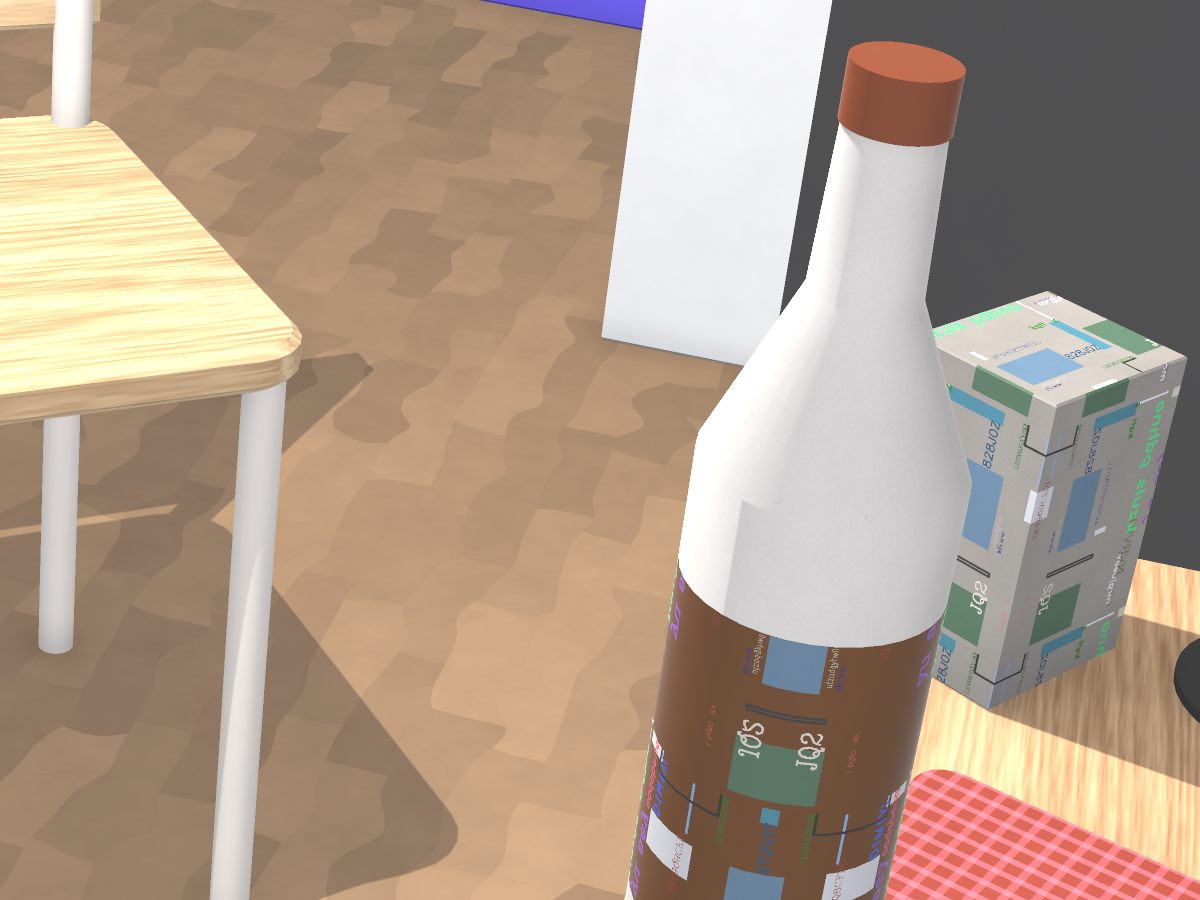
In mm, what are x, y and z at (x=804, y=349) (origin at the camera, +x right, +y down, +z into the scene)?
(53, -26, 680)

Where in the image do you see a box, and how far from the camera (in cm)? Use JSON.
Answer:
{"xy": [1048, 487], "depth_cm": 92.1}

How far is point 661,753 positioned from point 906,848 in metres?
0.167

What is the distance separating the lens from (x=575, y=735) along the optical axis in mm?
2122

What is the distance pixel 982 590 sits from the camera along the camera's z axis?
37.27 inches

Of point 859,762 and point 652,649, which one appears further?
point 652,649

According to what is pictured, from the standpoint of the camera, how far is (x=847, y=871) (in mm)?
735

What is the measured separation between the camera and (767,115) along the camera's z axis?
2649 millimetres

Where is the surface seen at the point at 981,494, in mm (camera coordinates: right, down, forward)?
(137, 16, 936)

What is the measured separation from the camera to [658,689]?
746 millimetres

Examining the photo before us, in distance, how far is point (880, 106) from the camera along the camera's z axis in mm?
650

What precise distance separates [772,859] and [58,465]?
1.414 meters

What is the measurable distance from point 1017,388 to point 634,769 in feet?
3.988

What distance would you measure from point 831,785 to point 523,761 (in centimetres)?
137.8

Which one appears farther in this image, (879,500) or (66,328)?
(66,328)

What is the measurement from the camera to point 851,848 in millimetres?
732

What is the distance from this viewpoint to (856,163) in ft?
2.166
